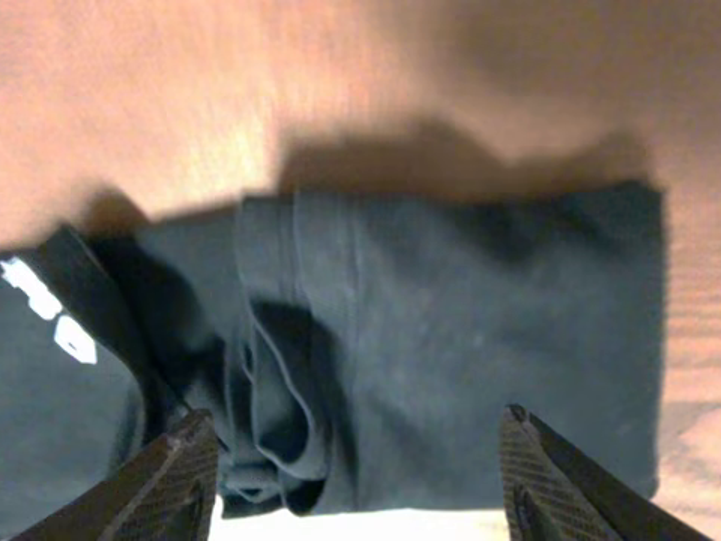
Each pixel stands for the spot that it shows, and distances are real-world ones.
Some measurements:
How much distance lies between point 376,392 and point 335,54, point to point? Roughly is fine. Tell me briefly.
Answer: Roughly 0.14 m.
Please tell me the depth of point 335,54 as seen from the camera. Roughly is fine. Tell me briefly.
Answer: Point 335,54 sits about 0.20 m away.
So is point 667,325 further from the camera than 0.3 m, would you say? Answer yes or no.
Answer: no
